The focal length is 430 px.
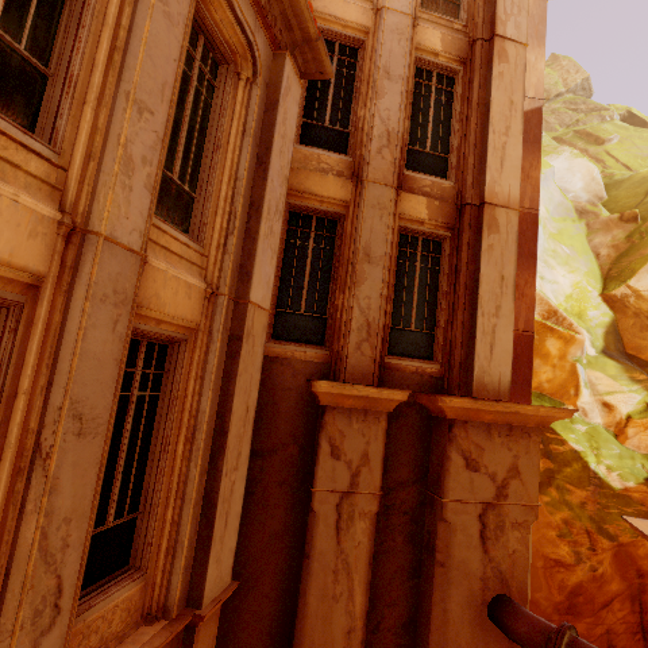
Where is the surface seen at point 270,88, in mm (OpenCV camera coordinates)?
(-779, -3538, 6417)

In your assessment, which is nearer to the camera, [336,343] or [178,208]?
[178,208]

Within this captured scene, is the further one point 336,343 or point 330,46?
point 330,46

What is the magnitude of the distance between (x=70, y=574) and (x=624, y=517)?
7290mm

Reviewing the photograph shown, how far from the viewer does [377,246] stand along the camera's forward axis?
8.10m

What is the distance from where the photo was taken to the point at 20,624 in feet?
10.8

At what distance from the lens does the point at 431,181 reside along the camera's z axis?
8760mm

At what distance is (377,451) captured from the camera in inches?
295

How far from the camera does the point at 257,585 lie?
23.9ft

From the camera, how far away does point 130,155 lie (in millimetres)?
3857

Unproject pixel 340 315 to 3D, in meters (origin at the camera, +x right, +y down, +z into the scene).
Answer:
(0.34, -0.18, 7.99)

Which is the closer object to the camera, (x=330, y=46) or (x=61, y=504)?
(x=61, y=504)

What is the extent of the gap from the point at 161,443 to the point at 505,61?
9845mm

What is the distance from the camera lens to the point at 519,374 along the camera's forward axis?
12261 mm

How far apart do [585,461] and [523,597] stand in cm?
807

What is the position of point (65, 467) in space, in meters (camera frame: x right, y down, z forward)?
(-1.99, 1.11, 3.52)

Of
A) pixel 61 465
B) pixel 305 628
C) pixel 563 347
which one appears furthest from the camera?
pixel 563 347

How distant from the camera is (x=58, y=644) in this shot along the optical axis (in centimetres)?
365

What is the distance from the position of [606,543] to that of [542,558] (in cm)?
199

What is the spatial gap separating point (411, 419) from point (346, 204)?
14.0 ft

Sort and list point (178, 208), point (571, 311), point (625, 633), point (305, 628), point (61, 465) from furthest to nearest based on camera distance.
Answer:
point (571, 311) > point (625, 633) > point (305, 628) > point (178, 208) > point (61, 465)

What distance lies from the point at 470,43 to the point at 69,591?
11.3 meters

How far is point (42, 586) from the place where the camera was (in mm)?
3436
